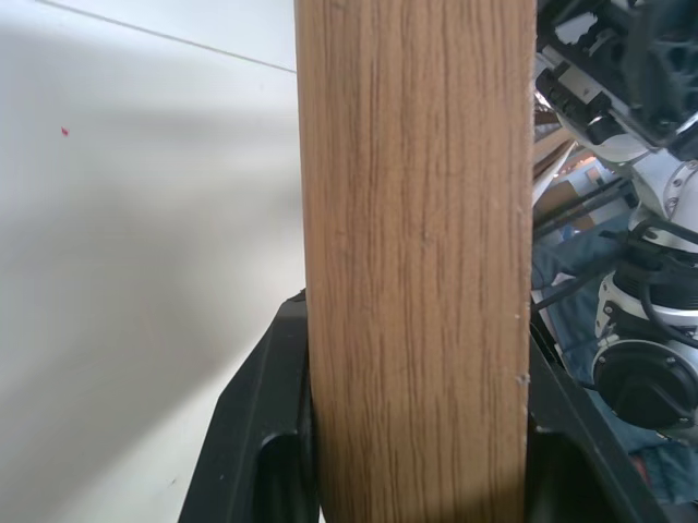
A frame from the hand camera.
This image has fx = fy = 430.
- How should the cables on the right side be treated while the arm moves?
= Keep them from snagging
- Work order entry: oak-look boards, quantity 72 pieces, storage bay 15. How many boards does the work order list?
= The work order lists 72 pieces.
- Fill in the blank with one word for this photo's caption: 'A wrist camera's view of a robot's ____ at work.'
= Gripper
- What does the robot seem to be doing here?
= Holding a piece of wood
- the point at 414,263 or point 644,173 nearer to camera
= point at 414,263
